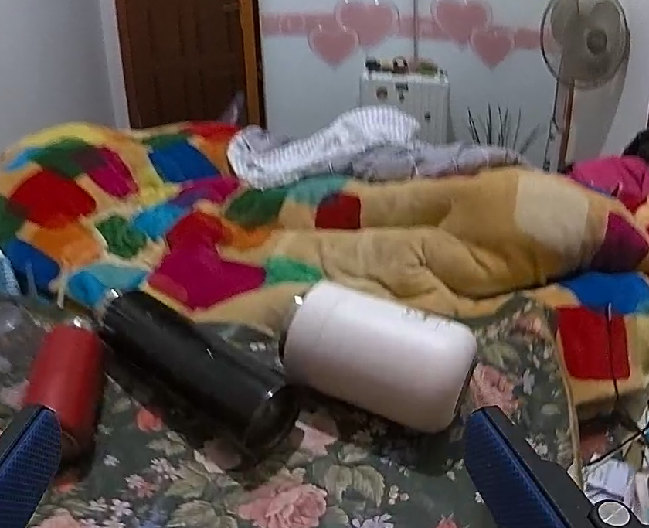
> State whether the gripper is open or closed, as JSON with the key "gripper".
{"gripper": "open"}
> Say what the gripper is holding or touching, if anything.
nothing
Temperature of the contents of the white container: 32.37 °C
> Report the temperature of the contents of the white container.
The contents of the white container are at 32.37 °C.
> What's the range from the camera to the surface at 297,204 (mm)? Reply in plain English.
The surface at 297,204 is at a depth of 843 millimeters.
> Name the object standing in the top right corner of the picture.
an electric fan
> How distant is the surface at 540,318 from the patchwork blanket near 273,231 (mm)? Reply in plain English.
The segment joining the patchwork blanket near 273,231 and the surface at 540,318 has a length of 460 millimeters.
